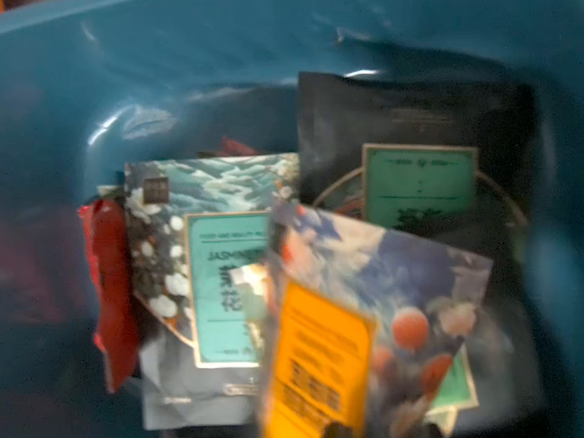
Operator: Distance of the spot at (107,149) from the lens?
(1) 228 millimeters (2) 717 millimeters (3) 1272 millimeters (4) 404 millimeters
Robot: 1
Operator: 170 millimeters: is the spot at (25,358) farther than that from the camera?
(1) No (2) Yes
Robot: 2
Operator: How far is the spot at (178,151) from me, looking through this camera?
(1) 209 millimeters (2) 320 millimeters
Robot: 1
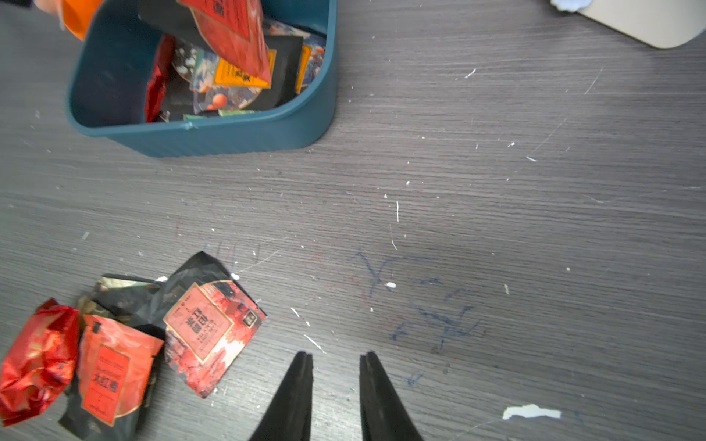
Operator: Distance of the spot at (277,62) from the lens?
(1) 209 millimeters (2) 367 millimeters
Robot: 1
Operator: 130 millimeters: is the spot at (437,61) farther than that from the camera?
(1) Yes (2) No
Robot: 1
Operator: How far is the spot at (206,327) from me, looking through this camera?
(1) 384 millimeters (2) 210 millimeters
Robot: 2
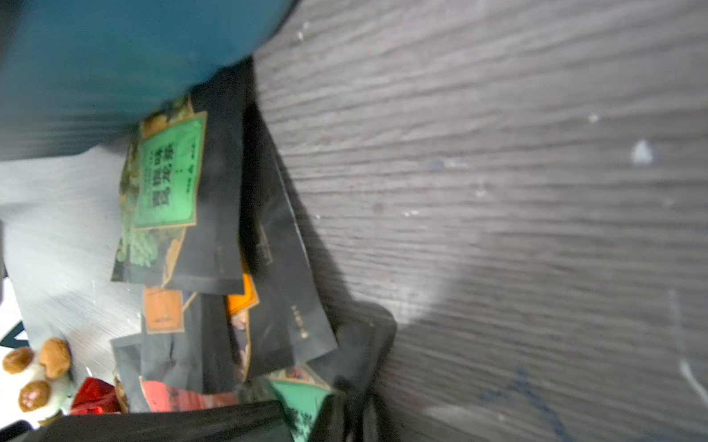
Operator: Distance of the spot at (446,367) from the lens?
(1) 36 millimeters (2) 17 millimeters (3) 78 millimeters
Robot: 3
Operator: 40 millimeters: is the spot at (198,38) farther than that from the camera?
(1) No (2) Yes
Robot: 2
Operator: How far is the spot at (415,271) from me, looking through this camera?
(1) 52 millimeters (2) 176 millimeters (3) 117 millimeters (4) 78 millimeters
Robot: 4
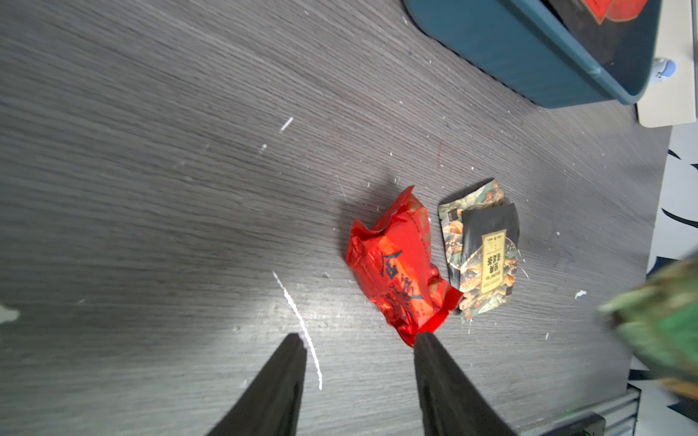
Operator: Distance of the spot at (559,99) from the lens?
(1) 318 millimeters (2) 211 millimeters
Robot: 2
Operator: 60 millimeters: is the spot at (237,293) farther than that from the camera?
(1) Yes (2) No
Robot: 1
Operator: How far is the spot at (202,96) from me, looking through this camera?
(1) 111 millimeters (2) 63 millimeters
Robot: 1
